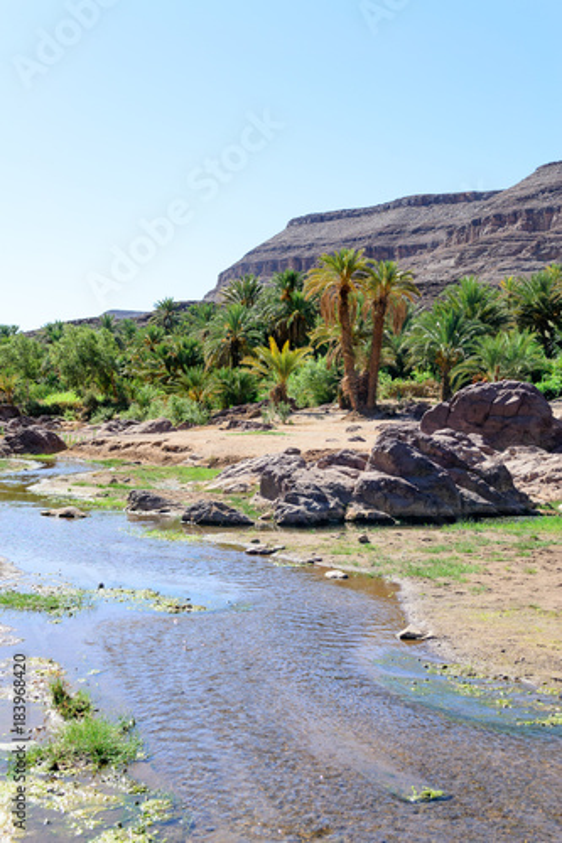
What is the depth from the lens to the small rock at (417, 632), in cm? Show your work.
Edge pixels: (396, 634), (433, 634)
Physical size parallel to the image plane ≈ 35.2 cm
Apparent size = 433 - 396 = 37 px
Focal length ≈ 770 px
Depth = focal length * physical size / apparent size = 770 * 35.2 / 37 = 732.5 cm
